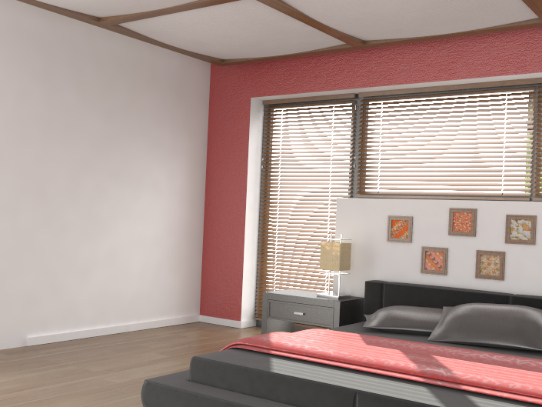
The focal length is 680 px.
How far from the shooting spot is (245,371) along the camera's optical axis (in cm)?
315

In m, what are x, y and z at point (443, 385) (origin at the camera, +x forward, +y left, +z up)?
(2.90, -0.74, -0.77)

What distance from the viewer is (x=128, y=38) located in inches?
223

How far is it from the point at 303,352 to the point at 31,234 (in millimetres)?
2520

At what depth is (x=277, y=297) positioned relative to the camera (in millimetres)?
5309

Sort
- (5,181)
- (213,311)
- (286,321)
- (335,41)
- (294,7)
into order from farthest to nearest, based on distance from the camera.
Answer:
(213,311) > (286,321) > (335,41) > (5,181) > (294,7)

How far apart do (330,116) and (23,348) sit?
3.11 metres

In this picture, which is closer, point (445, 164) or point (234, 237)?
point (445, 164)

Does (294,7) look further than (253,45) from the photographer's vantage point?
No

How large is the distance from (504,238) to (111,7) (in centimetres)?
309

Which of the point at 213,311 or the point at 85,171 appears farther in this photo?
the point at 213,311

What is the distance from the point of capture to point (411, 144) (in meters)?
5.51

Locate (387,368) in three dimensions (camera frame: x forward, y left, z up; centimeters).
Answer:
(312, -53, -75)

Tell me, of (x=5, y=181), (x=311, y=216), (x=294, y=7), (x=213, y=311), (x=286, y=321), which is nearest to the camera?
(x=294, y=7)

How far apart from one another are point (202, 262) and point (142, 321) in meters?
0.89

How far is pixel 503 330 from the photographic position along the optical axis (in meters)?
3.94

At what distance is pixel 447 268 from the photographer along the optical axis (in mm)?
4986

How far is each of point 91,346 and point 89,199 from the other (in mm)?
1152

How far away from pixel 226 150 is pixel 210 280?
123 cm

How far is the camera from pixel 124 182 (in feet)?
18.6

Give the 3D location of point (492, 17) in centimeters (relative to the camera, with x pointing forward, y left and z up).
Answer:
(441, -142, 119)

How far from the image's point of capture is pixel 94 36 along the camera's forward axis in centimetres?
538

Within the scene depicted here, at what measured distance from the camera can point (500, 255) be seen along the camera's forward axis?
15.7 feet
